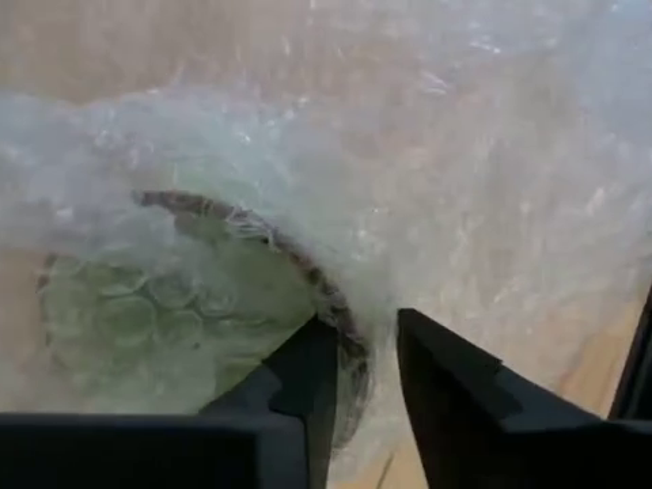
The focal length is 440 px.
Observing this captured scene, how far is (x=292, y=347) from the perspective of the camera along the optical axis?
8.1 centimetres

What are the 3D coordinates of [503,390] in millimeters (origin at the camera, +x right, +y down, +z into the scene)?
(26, 21, 64)

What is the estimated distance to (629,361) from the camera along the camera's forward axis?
27.0 centimetres

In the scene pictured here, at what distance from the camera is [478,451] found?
0.057 metres

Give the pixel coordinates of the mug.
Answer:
[197, 319]

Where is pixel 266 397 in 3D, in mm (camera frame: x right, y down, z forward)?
(-8, 22, 63)

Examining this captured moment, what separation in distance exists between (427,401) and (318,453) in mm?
22

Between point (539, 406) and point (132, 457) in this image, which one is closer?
point (132, 457)

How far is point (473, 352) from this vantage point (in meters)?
0.077

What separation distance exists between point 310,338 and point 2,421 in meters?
0.053

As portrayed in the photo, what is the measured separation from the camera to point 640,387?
27.2 cm

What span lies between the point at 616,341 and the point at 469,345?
24.8 centimetres

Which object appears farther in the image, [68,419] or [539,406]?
[539,406]

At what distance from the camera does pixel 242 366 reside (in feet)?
0.484

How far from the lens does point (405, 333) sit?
0.093 metres

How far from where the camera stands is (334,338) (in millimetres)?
86
